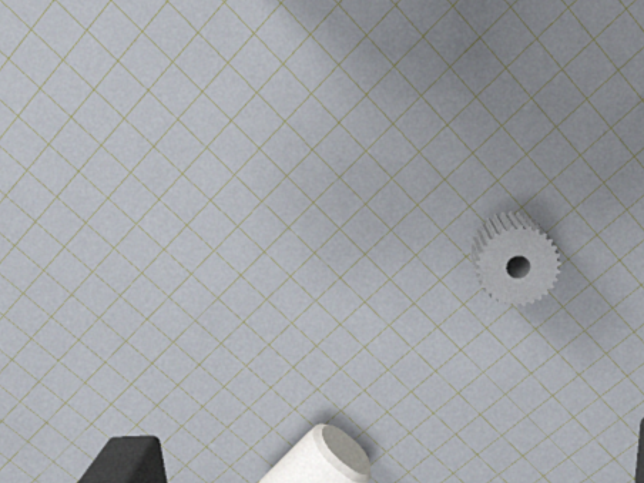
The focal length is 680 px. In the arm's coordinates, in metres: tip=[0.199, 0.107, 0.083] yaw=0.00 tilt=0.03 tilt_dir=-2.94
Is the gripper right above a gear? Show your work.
Gear: at (520, 271)
Spot straight below the gripper: (402, 279)
Offset right in the image ≈ 0.038 m
Offset up in the image ≈ 0.006 m
Image right, in the arm's axes = (cos(yaw), sin(yaw)) = (cos(0.00), sin(0.00)) = (1.000, 0.000)
Image up, in the arm's axes = (-sin(yaw), cos(yaw)) = (0.000, 1.000)
Move = offset right × image right + offset up × image up = 0.038 × (1.000, 0.000) + 0.006 × (0.000, 1.000) = (0.038, 0.006) m
Target = tip + move = (0.199, 0.107) + (0.038, 0.006) = (0.237, 0.113) m
Distance to move = √(0.038² + 0.006²) = 0.038 m
Lined up (within 0.02 m)? 0.038 ≥ 0.02, so no
